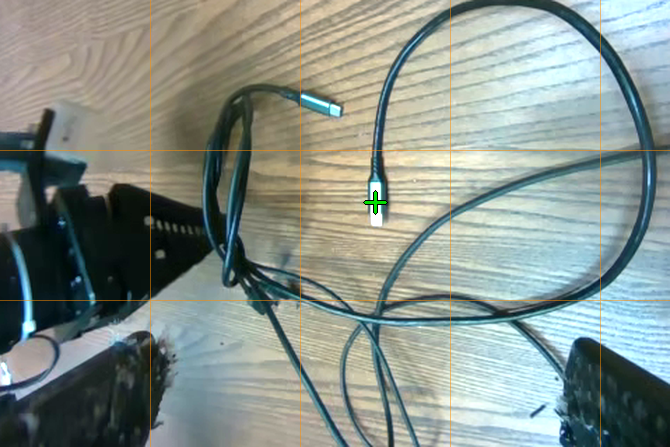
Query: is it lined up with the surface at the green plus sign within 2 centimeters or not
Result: no
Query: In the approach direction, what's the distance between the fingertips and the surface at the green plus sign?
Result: 19.0 centimeters
